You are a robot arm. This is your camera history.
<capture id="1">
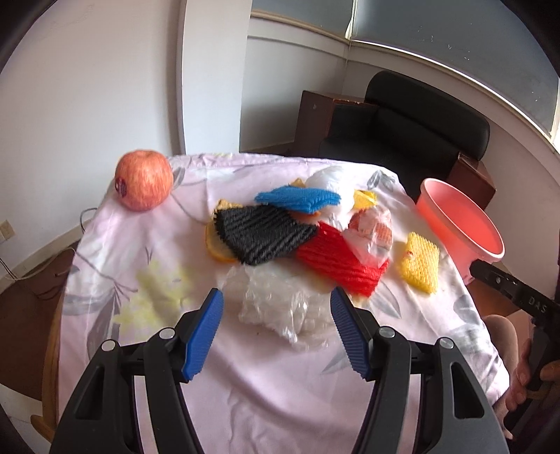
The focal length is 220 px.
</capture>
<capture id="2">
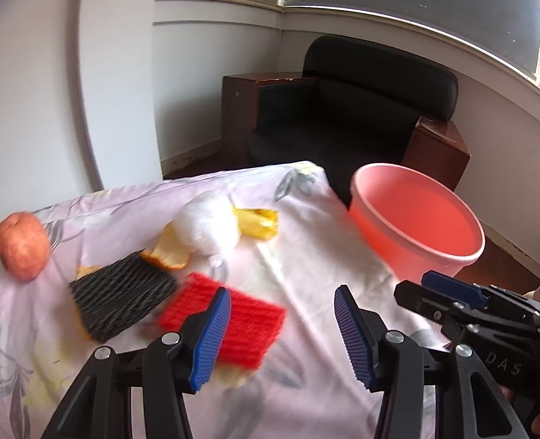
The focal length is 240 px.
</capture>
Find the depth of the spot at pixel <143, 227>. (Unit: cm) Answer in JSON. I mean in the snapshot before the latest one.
{"estimate_cm": 22.2}
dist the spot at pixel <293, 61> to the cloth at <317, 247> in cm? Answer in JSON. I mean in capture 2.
{"estimate_cm": 158.4}
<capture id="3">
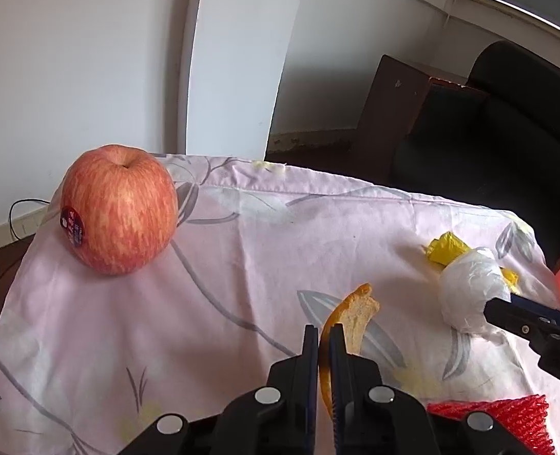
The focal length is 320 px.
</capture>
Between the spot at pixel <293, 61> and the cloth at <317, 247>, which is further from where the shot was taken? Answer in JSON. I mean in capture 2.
{"estimate": "spot at pixel <293, 61>"}
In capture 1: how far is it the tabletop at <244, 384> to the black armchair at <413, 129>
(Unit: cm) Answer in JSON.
{"estimate_cm": 129.5}
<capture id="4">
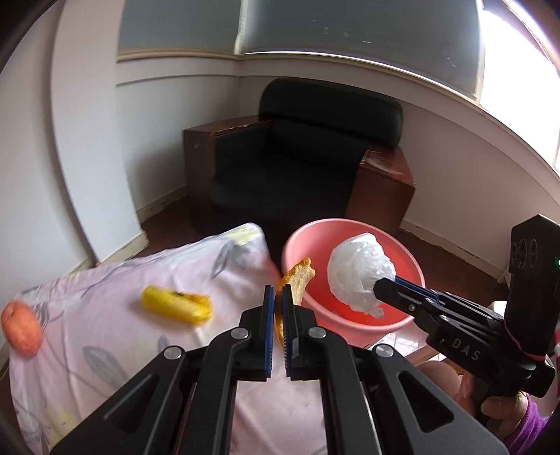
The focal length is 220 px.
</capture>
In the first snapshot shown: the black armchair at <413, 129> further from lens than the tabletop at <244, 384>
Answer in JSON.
{"estimate": true}
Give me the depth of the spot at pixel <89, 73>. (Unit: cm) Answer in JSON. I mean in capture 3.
{"estimate_cm": 64.1}
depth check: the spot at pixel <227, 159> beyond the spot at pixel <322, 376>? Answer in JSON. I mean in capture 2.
{"estimate": true}
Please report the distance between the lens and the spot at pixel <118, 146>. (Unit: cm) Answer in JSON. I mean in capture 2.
{"estimate_cm": 75.6}
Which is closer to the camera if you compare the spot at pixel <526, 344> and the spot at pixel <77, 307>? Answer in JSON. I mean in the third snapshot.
{"estimate": "spot at pixel <77, 307>"}
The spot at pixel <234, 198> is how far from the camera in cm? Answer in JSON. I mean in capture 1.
{"estimate_cm": 28.0}
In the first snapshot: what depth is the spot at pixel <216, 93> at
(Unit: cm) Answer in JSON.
{"estimate_cm": 71.6}
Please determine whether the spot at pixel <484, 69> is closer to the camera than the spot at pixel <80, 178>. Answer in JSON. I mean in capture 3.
{"estimate": false}
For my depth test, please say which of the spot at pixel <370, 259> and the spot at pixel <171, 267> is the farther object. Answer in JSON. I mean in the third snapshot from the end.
{"estimate": "spot at pixel <370, 259>"}
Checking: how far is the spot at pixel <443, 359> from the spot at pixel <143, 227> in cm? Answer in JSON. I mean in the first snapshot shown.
{"estimate_cm": 28.5}
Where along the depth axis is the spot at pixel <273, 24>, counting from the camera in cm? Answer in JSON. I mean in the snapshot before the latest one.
{"estimate_cm": 71.1}
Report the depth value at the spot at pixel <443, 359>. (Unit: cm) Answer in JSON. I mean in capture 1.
{"estimate_cm": 5.2}
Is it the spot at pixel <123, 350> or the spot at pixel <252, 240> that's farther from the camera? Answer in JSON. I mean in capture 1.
{"estimate": "spot at pixel <252, 240>"}
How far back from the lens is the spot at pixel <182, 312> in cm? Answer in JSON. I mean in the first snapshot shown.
{"estimate_cm": 16.2}
